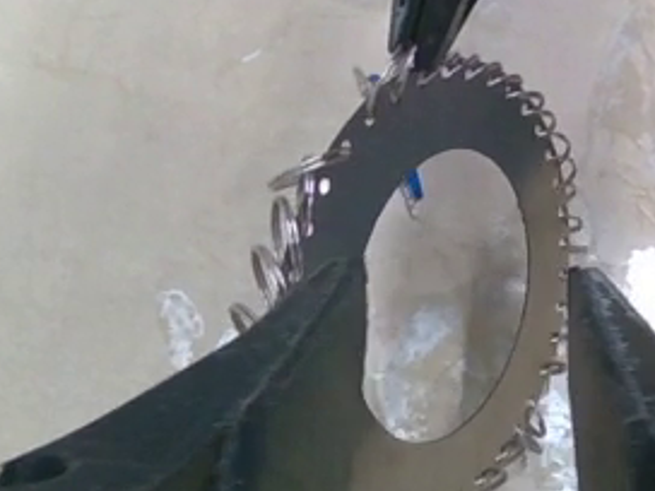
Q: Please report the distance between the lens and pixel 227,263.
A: About 0.368 metres
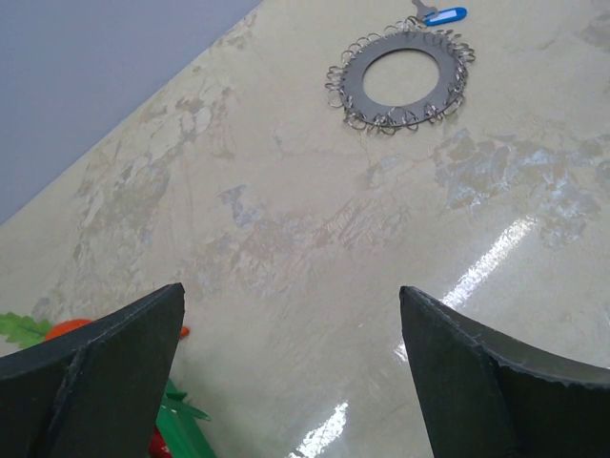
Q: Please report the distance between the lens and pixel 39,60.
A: About 0.435 metres
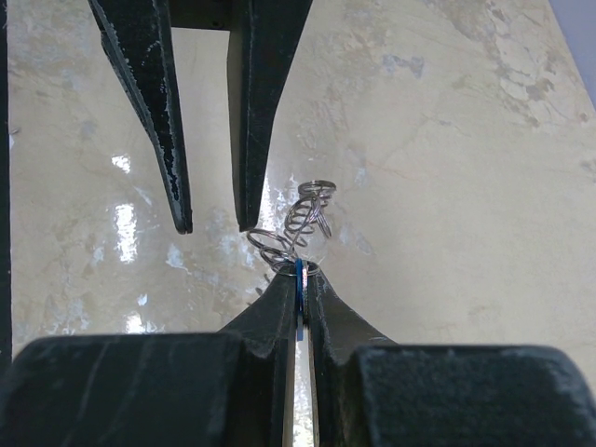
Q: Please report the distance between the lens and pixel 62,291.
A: About 0.326 metres
